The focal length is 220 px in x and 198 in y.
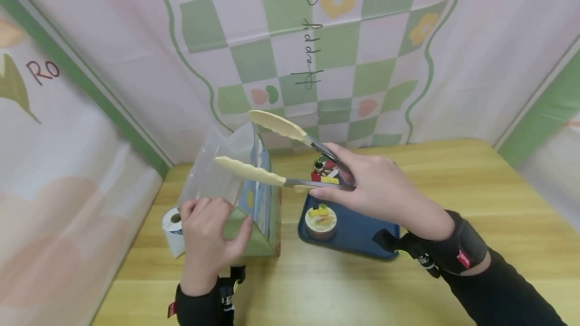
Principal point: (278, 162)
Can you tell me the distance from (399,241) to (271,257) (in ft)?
0.997

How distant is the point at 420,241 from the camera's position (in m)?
0.255

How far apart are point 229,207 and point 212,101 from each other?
1.208ft

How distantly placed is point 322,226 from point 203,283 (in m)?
0.255

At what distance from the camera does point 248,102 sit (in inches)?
21.28

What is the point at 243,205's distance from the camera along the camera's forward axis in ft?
1.015

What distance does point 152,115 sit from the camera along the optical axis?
599 millimetres

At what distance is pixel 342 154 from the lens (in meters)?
0.281

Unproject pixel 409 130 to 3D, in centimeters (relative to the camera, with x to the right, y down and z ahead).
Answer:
(37.6, -10.3, 62.3)

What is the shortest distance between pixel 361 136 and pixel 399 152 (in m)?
0.128

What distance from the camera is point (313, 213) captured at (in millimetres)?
473

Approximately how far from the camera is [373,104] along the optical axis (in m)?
0.549

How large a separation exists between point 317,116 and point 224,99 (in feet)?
0.812

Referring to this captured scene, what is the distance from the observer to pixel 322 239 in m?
0.498

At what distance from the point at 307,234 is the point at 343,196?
0.287 meters

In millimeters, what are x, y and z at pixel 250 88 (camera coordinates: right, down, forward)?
(-68, -196, 508)

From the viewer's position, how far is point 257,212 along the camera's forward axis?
35.8cm

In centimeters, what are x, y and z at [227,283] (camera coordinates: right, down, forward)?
(-7.6, 19.6, 31.7)
